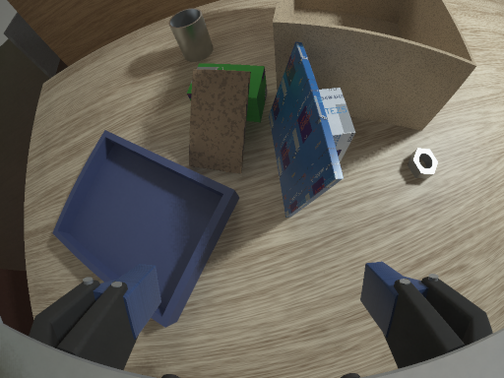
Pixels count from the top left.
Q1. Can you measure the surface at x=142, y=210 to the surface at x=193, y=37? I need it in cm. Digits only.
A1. 24.1

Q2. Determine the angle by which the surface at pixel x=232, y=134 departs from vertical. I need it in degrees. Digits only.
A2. 53

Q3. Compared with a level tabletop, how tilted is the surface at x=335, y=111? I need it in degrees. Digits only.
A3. 0

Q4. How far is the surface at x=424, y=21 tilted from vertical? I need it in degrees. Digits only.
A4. 0

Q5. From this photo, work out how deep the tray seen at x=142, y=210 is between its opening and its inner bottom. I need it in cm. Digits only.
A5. 2.3

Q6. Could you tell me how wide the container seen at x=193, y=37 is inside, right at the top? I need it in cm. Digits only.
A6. 4.4

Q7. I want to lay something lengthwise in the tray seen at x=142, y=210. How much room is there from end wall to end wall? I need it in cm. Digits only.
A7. 18.6

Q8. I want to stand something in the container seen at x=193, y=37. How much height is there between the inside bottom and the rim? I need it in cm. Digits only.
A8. 6.5

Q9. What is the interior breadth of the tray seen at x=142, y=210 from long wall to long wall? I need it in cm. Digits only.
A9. 14.2

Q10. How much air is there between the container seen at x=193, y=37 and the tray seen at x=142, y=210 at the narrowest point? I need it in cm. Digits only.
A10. 15.8

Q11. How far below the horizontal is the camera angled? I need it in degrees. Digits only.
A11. 72

